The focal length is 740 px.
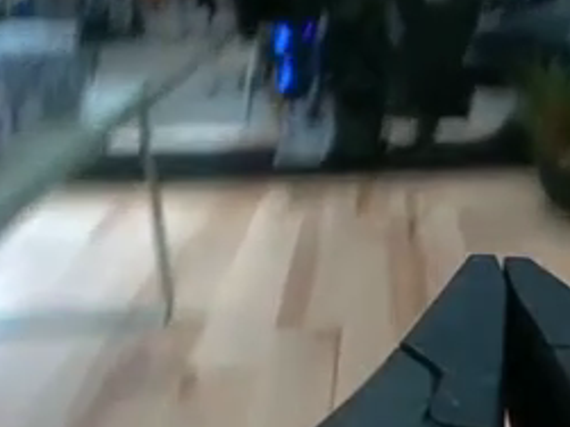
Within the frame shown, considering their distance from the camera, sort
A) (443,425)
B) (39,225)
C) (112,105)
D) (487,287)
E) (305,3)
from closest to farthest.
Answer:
(443,425)
(487,287)
(112,105)
(305,3)
(39,225)

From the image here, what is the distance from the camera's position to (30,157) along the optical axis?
322 millimetres

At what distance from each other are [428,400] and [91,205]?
65.2 cm

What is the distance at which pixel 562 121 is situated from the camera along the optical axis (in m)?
0.57

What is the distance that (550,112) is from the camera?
22.69 inches

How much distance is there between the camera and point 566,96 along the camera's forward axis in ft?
1.89

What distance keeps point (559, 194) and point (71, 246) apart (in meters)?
0.39

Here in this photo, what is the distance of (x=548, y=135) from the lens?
1.897ft

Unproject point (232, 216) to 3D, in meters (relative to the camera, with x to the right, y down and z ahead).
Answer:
(-0.040, 0.002, 0.653)

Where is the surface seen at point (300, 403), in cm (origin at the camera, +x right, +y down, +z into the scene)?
(1.1, 10.0, 40.4)

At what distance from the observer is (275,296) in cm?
51.7

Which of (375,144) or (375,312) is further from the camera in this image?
(375,144)

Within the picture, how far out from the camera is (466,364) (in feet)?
0.23

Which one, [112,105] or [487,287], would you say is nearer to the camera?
[487,287]

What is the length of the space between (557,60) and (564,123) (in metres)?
0.06

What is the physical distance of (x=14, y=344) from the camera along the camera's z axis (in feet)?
1.57

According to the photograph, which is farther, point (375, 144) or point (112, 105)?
point (375, 144)

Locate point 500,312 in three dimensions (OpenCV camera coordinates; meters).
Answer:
(0.025, 0.011, 0.082)

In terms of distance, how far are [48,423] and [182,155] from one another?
400mm

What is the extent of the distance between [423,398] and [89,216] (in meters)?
0.63

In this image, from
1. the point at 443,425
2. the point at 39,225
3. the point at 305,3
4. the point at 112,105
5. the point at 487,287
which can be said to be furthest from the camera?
the point at 39,225

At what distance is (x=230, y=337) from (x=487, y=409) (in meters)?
0.41

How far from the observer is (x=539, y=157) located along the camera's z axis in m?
0.59
